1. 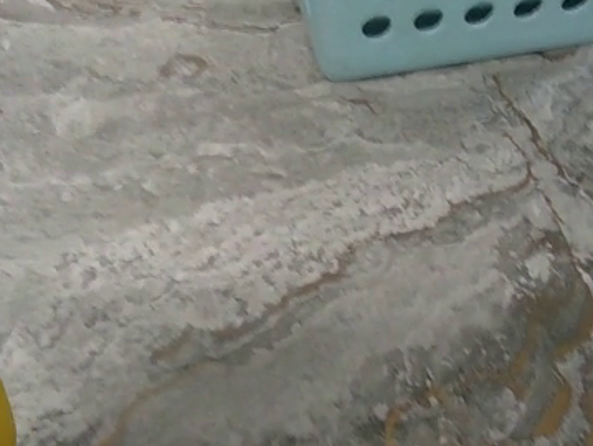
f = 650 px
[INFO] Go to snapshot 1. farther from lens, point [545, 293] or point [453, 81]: Point [453, 81].
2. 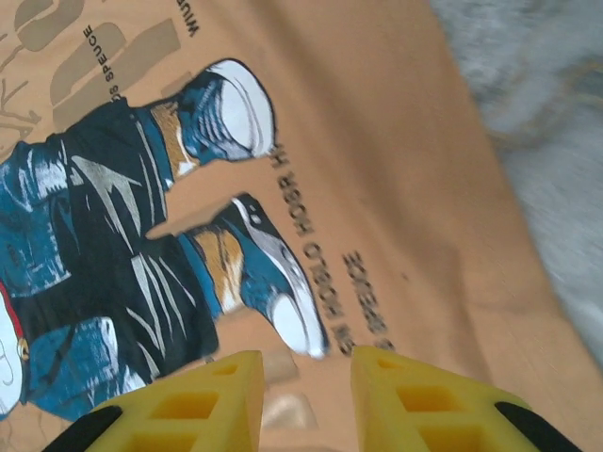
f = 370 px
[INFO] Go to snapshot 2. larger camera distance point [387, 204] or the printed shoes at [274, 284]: The printed shoes at [274, 284].
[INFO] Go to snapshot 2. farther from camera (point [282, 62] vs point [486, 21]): Point [282, 62].
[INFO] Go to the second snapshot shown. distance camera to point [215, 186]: 18 cm.
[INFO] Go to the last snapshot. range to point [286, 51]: 16 cm.
